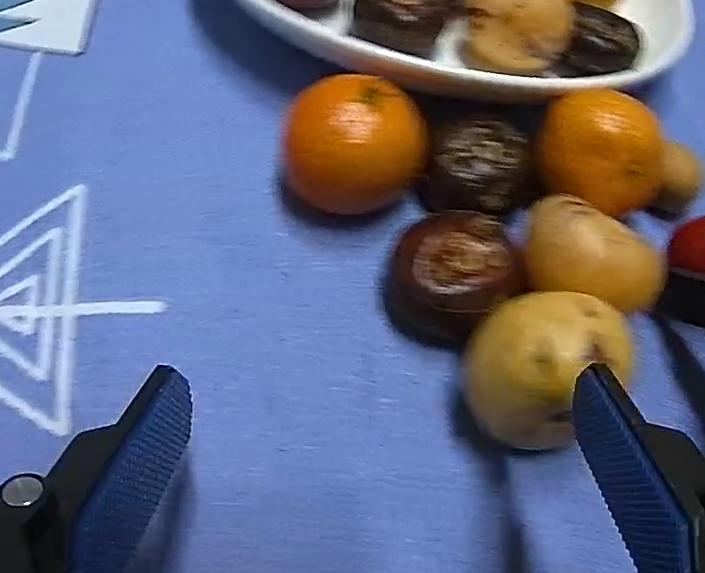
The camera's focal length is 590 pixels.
estimated depth of the spot at pixel (x=25, y=55) (centimetres) ... 22.0
the yellow melon located at (x=538, y=363) distance from lens (centimetres) ... 13.1
the spot at pixel (x=183, y=223) depth from viewpoint (centimetres) ... 18.6
the spot at pixel (x=25, y=55)–the yellow melon located at (x=538, y=363) distance (centimetres) ... 24.4
depth to the spot at pixel (x=296, y=343) (centimetres) ... 17.0
nearest to cam (the spot at pixel (x=301, y=505)|the spot at pixel (x=555, y=141)) ... spot at pixel (x=301, y=505)
